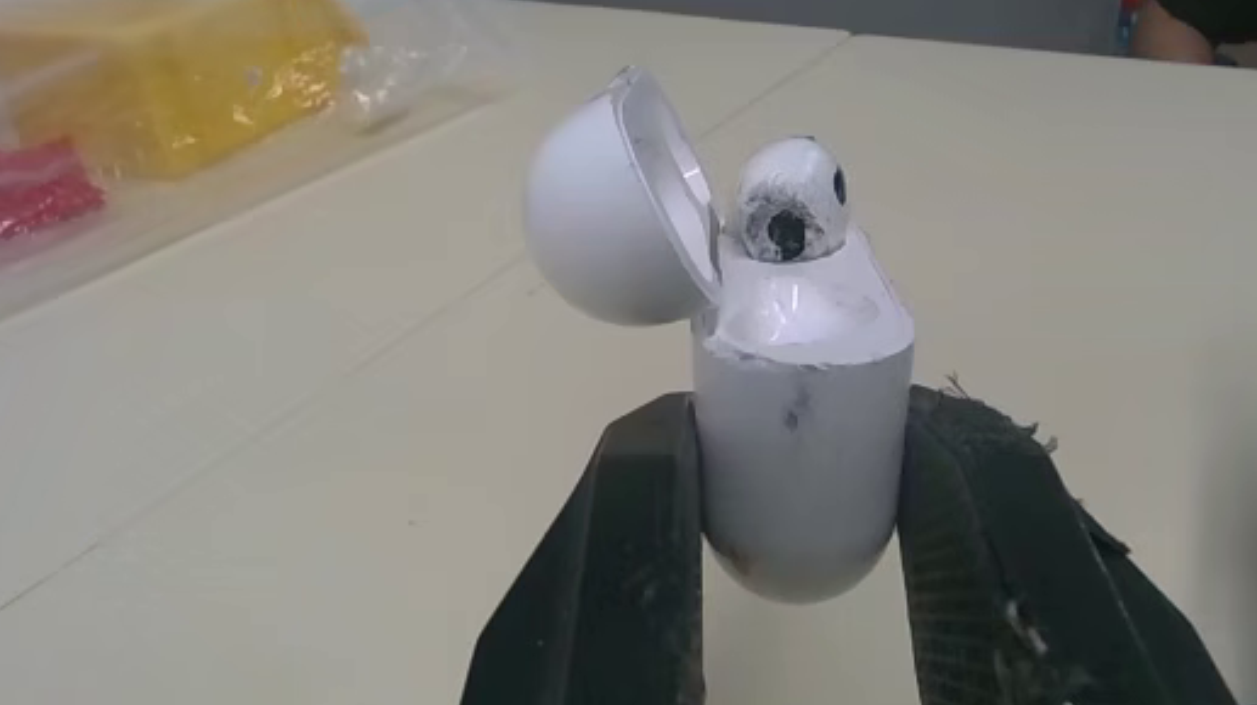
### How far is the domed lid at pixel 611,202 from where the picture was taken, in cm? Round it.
8cm.

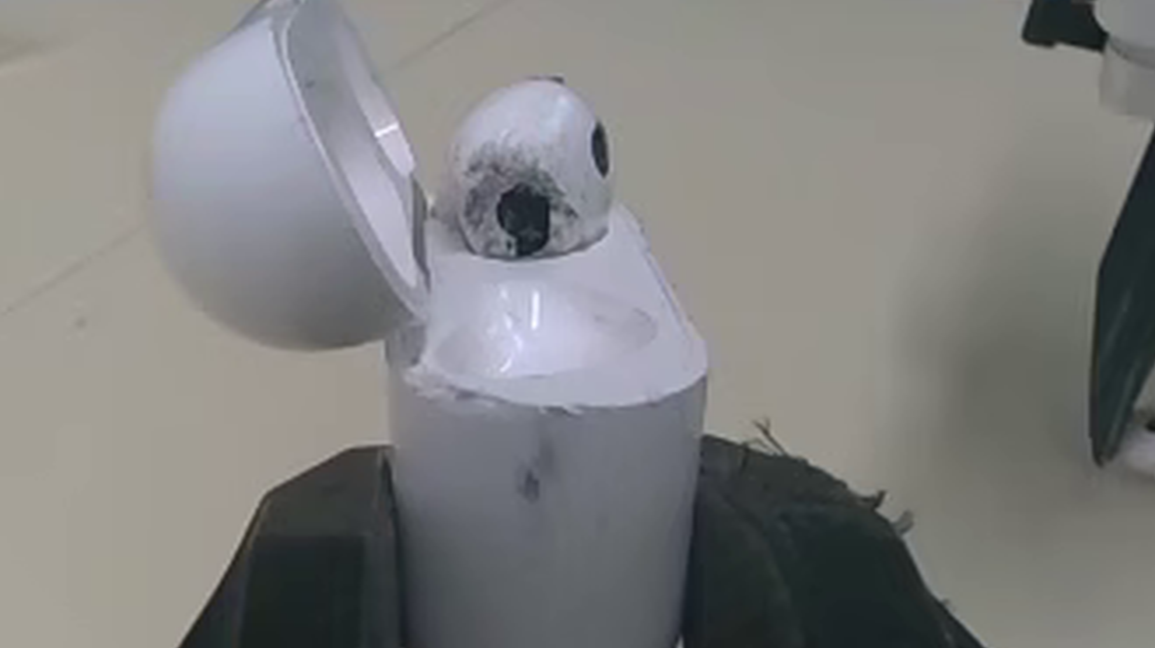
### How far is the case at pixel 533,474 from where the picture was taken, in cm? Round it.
8cm.

